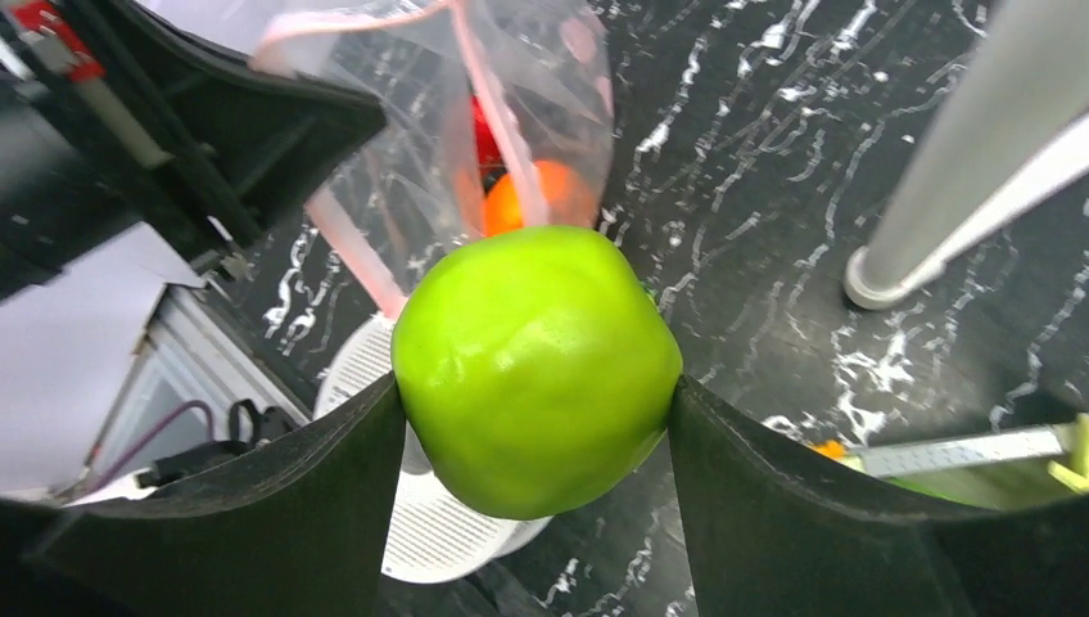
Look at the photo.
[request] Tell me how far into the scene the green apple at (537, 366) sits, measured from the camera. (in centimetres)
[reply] 12.2 cm
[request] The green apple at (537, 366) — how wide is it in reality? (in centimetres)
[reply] 6.7 cm
